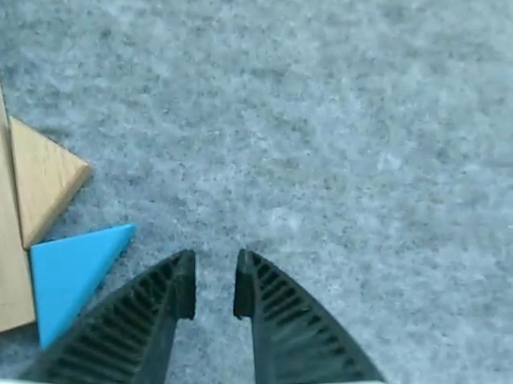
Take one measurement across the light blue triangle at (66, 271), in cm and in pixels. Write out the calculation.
Actual size ≈ 2.5 cm
Endpoints: (31, 246), (93, 290)
Size in the image = √((93 − 31)² + (290 − 246)²) = 76 px
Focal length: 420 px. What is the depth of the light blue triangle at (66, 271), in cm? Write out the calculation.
Distance = focal length × actual size ÷ size in the image = 420 × 2.5 ÷ 76 = 13.8 cm
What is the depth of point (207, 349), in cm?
13.8
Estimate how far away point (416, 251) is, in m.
0.146
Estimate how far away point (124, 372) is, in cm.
8.1
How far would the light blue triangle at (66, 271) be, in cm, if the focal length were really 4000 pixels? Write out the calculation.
Distance = focal length × actual size ÷ size in the image = 4000 × 2.5 ÷ 76 = 131.6 cm
